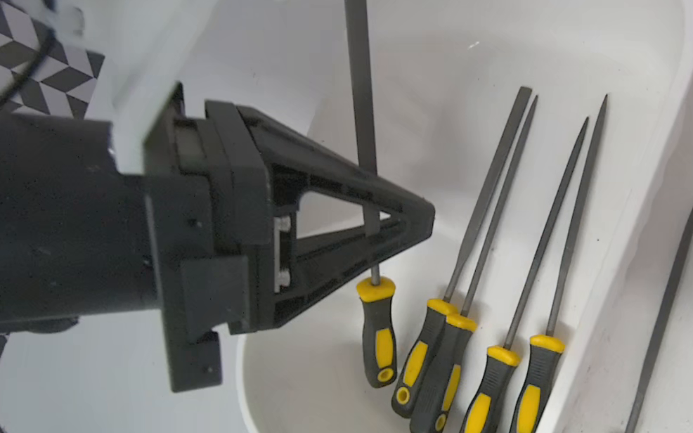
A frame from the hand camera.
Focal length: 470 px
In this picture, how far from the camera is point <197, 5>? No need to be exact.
Around 0.14 metres.

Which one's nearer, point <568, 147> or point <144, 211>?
Going with point <144, 211>.

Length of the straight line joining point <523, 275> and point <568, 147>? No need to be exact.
About 0.06 metres, straight-line.

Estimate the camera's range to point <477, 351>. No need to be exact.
I'd estimate 0.23 metres.

